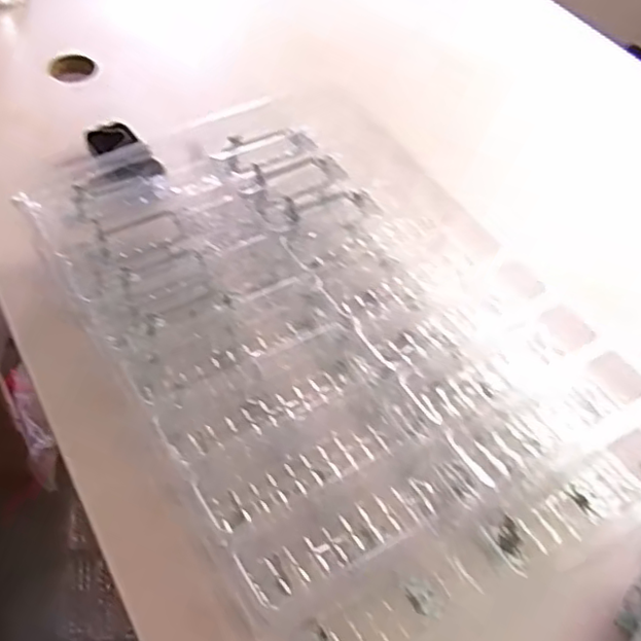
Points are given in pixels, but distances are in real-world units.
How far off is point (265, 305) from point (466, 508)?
8.56 inches

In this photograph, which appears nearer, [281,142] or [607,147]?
[281,142]

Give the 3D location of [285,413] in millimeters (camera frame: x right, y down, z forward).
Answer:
(-30, 70, 466)

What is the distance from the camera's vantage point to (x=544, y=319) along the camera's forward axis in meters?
0.551

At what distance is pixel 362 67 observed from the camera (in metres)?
1.010

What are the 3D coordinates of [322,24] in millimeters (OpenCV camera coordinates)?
(-12, -445, 1048)

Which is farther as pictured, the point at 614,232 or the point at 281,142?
the point at 614,232

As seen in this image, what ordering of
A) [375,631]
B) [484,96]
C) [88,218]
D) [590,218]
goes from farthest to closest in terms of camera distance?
[484,96] > [590,218] > [88,218] > [375,631]

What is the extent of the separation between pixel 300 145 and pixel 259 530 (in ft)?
1.229

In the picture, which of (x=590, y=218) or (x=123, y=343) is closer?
(x=123, y=343)

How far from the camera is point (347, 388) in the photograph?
494 millimetres

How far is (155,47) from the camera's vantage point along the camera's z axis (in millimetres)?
867

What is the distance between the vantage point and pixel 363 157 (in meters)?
0.660

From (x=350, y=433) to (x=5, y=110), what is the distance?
56.3 cm

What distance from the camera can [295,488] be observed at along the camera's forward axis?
0.429 m

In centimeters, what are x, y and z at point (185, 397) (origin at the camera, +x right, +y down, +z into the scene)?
(-10.2, 5.9, 45.8)

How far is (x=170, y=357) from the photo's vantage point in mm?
473

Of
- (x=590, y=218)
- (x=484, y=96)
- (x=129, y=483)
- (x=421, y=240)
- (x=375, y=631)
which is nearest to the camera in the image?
(x=375, y=631)

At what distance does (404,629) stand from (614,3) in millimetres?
1804

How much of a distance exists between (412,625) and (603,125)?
777mm

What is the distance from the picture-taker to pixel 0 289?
568mm

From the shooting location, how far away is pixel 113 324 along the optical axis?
471 millimetres

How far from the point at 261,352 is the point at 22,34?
2.008 ft
